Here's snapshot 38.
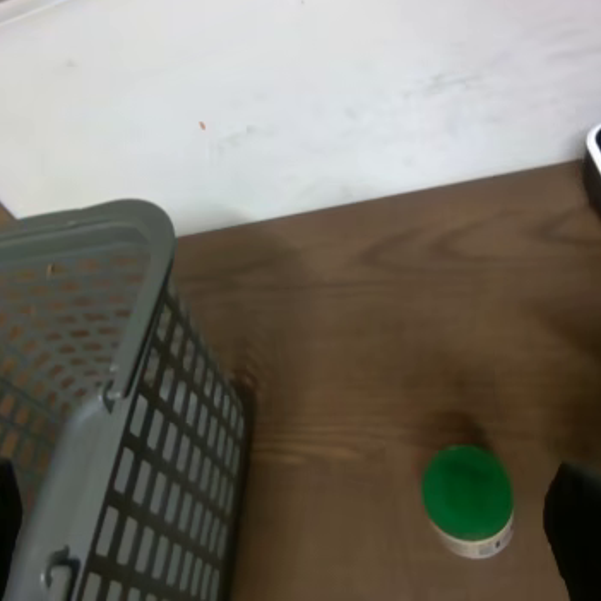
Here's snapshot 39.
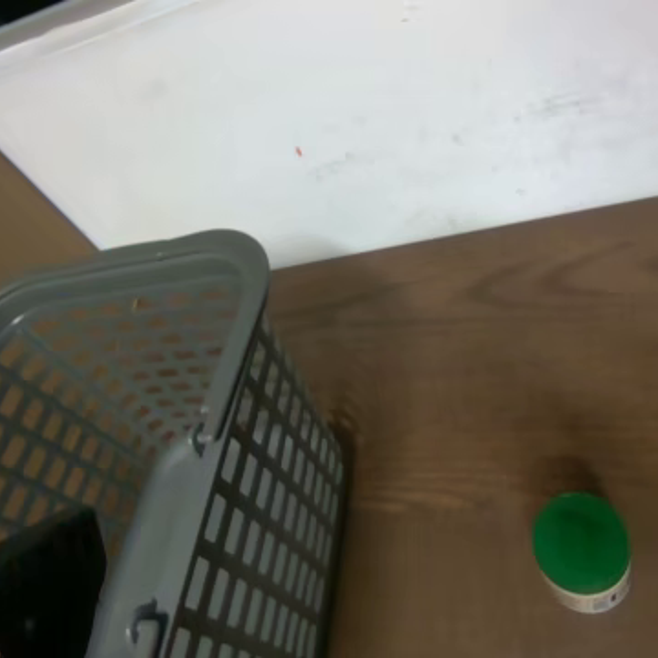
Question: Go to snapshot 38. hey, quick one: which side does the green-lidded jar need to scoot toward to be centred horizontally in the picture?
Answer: left

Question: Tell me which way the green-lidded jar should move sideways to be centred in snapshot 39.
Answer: left

